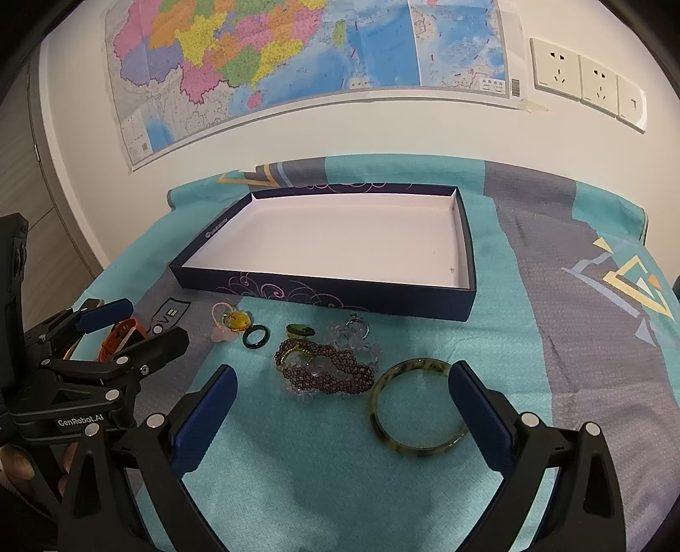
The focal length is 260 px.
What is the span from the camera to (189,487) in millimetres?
109

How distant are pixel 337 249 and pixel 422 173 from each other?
20.7 centimetres

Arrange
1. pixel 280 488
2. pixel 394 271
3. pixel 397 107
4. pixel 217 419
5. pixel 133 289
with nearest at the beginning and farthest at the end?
pixel 217 419, pixel 280 488, pixel 394 271, pixel 133 289, pixel 397 107

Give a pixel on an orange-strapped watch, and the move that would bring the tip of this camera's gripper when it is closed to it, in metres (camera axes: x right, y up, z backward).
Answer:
[121, 337], offset (-0.219, -0.006, -0.058)

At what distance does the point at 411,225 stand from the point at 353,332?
0.510 feet

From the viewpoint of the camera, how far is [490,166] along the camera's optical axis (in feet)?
1.015

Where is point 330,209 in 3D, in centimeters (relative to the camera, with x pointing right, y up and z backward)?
(-1.5, 11.0, -32.9)

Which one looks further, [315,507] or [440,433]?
[440,433]

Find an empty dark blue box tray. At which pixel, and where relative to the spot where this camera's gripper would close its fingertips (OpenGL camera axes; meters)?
(322, 292), offset (-0.015, 0.037, -0.066)

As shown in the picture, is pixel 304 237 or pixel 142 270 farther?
pixel 142 270

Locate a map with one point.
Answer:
(297,55)

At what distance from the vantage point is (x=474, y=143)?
0.307 meters

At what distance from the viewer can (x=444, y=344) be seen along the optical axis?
0.540 ft

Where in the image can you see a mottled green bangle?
(419, 407)

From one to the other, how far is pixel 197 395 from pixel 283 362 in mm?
92

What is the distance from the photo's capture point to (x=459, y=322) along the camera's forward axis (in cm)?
17.4

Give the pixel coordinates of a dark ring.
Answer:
(256, 337)

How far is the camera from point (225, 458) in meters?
0.126

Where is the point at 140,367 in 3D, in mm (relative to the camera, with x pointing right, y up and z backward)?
(-101, -37, -98)

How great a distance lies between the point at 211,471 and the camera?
0.119m

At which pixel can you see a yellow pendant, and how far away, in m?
(231,322), 0.198 m

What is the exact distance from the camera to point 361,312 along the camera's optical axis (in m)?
0.197

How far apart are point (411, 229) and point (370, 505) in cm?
25.3
